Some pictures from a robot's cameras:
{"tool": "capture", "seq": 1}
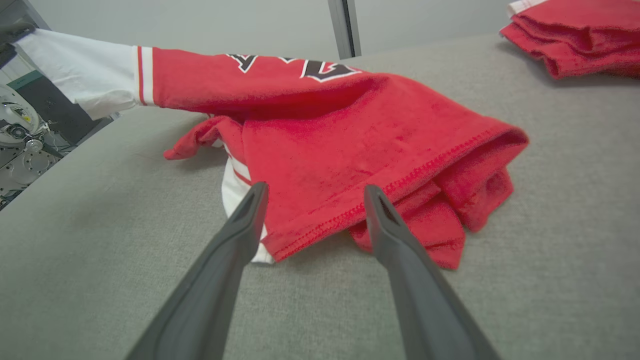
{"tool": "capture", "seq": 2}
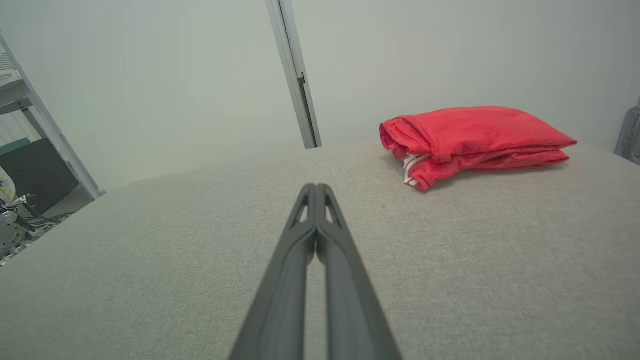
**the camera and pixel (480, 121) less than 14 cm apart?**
no

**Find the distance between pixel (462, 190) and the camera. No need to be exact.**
approximately 31 cm

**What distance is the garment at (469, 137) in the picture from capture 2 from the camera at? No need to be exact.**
approximately 31 cm

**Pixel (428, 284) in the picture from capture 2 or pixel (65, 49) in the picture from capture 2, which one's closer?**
pixel (428, 284) in the picture from capture 2

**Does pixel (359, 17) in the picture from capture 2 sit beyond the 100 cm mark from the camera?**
no

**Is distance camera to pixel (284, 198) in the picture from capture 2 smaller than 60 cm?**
yes

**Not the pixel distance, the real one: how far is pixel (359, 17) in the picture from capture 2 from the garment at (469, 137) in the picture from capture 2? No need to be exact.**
approximately 58 cm

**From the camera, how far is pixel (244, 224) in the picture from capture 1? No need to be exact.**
approximately 8 cm

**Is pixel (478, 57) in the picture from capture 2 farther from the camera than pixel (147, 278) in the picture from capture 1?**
yes

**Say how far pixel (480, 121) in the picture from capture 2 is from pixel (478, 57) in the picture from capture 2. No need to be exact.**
approximately 53 cm

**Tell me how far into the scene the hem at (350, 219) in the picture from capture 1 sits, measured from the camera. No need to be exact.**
approximately 14 cm

